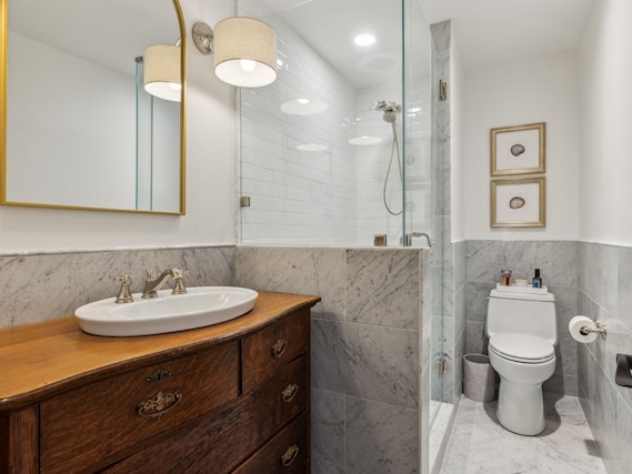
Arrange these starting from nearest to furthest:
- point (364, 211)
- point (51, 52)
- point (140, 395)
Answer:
point (140, 395), point (51, 52), point (364, 211)

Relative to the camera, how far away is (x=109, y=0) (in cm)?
128

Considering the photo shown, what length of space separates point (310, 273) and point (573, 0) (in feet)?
7.72

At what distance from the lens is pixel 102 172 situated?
49.1 inches

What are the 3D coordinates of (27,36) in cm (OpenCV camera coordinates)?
(-85, -59, 106)

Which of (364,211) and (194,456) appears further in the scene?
(364,211)

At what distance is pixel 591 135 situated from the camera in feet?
7.30

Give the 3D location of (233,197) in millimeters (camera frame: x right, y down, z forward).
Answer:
(-418, -204, 1816)

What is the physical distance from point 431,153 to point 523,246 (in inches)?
50.5

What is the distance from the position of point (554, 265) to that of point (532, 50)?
167 centimetres

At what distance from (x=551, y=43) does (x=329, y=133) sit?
1.91 meters

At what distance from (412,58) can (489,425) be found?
223 centimetres

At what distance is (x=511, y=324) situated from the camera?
2.57 metres

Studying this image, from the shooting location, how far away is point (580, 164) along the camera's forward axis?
8.53 ft

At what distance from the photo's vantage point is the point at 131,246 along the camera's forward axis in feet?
4.37

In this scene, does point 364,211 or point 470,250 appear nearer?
point 364,211

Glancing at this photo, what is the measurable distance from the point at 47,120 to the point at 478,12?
8.02 feet

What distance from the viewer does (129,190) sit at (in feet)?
4.37

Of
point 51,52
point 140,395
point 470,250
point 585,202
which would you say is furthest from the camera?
point 470,250

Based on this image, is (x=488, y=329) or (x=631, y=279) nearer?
(x=631, y=279)

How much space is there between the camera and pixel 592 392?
211 cm

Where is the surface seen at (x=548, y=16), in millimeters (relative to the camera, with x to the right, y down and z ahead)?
(1513, -1439, 2275)

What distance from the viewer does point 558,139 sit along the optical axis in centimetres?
271
